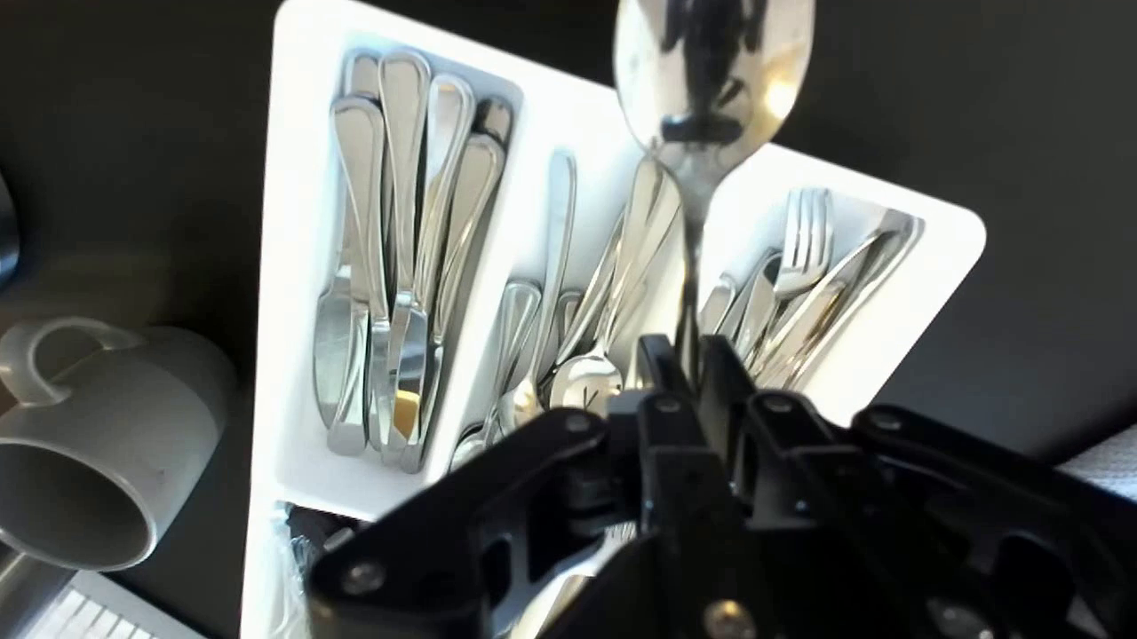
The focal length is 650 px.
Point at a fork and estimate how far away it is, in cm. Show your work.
Location: (807, 234)
Endpoints: (781, 260), (828, 267)
Size in the image = sqrt((828 - 781)^2 + (267 - 260)^2) = 48 px
Real size ≈ 2.1 cm
Distance from the camera = focal length * real size / size in the image = 650 * 2.1 / 48 = 28.4 cm
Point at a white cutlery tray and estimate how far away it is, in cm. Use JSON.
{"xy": [289, 267], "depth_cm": 29.9}
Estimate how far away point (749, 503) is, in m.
0.131
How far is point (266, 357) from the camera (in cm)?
31.7
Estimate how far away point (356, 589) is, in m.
0.082
